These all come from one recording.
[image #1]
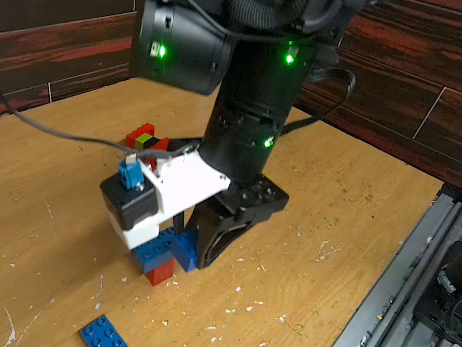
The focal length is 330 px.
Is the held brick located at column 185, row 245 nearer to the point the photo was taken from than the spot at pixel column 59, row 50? yes
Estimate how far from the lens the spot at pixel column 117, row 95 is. 77.8 cm
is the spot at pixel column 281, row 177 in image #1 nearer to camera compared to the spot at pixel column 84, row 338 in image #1 no
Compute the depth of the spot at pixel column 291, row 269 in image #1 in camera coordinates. 50.2 cm
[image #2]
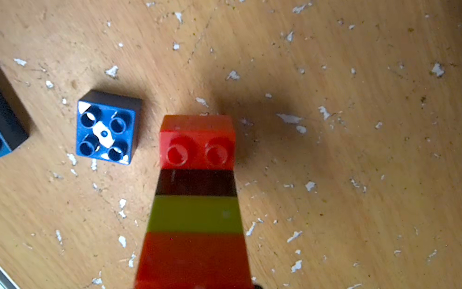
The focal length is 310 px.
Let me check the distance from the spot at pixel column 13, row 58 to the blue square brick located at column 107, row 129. 6.7 cm
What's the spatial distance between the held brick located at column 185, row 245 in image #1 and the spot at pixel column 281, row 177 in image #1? 37.2 cm
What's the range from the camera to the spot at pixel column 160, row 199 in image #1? 22.7 cm
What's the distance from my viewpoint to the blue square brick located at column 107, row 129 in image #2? 16.0 cm
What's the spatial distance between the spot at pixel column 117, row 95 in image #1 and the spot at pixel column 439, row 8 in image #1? 65.2 cm
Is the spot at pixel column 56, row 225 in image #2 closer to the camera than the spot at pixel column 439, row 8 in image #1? yes
